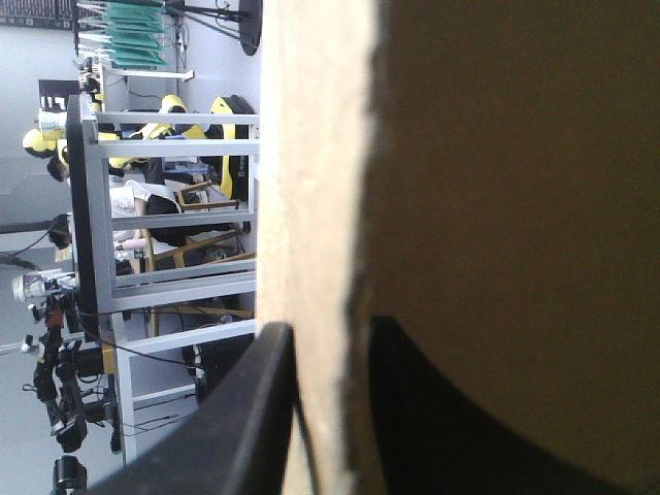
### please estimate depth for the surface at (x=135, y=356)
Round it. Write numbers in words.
seven feet

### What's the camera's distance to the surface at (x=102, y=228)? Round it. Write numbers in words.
six feet

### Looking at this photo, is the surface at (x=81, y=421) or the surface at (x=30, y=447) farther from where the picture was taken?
the surface at (x=30, y=447)

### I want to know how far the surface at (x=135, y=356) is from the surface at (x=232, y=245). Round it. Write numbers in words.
six feet

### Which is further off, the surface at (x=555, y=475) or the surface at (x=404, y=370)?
the surface at (x=404, y=370)

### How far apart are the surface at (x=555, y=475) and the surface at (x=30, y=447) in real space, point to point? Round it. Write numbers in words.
twelve feet

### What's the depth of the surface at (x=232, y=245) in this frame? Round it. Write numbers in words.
twelve feet

